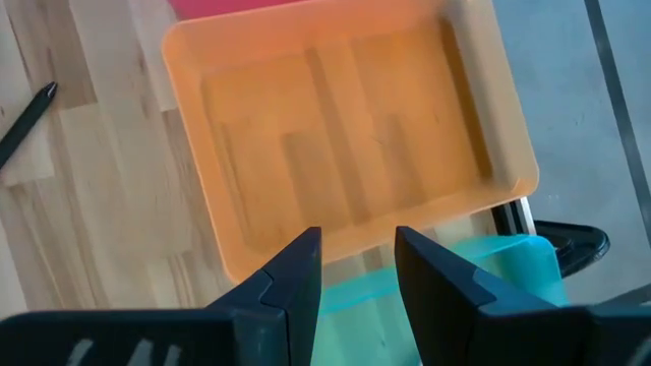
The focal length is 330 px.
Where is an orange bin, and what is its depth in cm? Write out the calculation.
Location: (358, 137)
Endpoints: (195, 159), (508, 71)
Apparent span = sqrt((508 - 195)^2 + (159 - 71)^2) = 325 px
Physical span ≈ 27.9 cm
Distance from the camera = focal length * physical span / apparent span = 330 * 27.9 / 325 = 28.3 cm
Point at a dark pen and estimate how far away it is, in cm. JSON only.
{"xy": [18, 131], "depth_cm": 25.3}
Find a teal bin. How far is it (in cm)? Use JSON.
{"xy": [364, 337], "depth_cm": 30.5}
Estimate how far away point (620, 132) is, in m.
1.38
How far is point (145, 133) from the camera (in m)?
0.28
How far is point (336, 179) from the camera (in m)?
0.30
